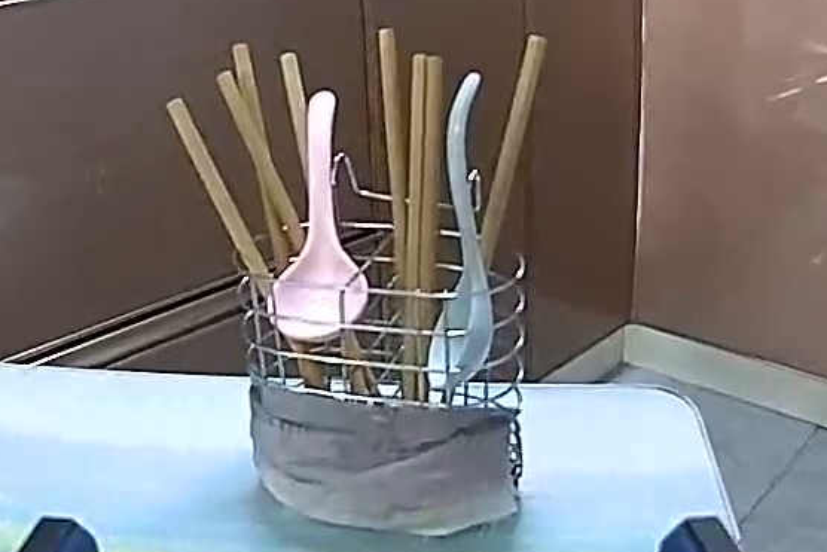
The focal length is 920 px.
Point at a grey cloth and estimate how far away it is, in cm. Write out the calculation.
Location: (347, 461)
Endpoints: (252, 449), (514, 478)
Size in pixels = sqrt((514 - 252)**2 + (478 - 449)**2) = 264 px
True size ~ 13.3 cm
Depth = focal length * true size / size in pixels = 920 * 13.3 / 264 = 46.3 cm
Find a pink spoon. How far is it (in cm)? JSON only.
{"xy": [322, 293], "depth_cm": 44.1}
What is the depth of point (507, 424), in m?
0.435
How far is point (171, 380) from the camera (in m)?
0.623
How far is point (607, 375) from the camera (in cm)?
150.3
